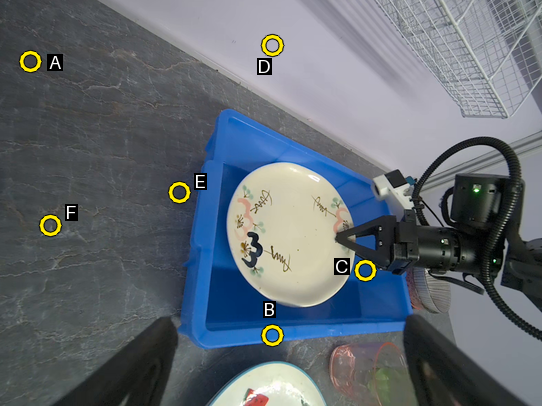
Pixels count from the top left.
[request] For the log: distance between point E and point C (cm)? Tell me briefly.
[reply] Just about 36.5 centimeters.
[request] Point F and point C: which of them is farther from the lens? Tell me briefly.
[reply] Point C, by depth.
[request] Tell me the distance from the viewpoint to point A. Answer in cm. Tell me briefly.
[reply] That's 28.2 centimeters.
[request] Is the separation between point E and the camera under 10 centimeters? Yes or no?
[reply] No.
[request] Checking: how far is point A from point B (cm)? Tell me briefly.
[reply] The distance is about 39.5 centimeters.
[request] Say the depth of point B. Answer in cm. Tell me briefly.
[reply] I'd say 23.5 centimeters.
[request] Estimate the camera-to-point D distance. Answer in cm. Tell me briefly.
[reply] I'd say 43.7 centimeters.
